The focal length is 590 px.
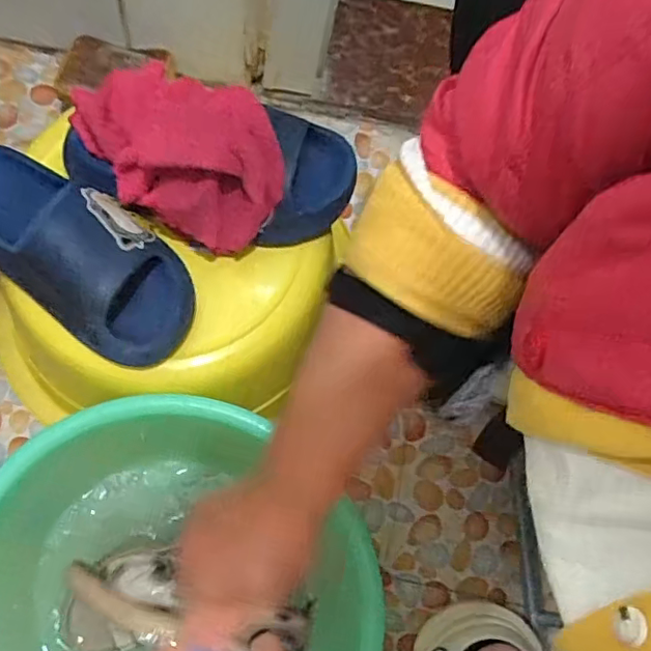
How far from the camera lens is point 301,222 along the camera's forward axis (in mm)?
596

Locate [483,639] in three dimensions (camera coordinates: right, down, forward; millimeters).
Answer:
(163, 325, 588)

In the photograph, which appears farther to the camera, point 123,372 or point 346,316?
point 123,372

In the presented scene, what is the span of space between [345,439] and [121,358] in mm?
267

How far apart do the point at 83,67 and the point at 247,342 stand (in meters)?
0.424

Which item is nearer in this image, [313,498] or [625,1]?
[625,1]

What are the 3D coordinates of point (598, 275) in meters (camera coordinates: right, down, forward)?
(0.094, -0.015, 0.229)

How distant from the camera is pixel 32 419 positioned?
658mm

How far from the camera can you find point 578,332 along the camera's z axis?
0.767ft

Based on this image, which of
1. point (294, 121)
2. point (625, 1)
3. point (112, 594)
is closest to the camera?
point (625, 1)

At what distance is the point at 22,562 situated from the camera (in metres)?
0.578

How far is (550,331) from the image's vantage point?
0.251 metres

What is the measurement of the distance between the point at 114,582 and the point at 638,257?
385mm

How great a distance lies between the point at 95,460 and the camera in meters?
0.655

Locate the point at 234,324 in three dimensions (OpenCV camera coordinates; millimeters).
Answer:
(-90, 2, 577)

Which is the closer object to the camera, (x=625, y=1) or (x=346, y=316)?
(x=625, y=1)

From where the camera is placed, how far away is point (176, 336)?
546 mm

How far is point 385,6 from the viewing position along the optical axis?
0.928 m

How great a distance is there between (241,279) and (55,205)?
18.1cm

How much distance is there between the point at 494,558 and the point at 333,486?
45.2cm

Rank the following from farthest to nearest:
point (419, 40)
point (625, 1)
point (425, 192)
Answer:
point (419, 40) > point (425, 192) > point (625, 1)

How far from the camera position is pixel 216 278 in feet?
1.898

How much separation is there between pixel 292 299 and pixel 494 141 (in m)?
0.334
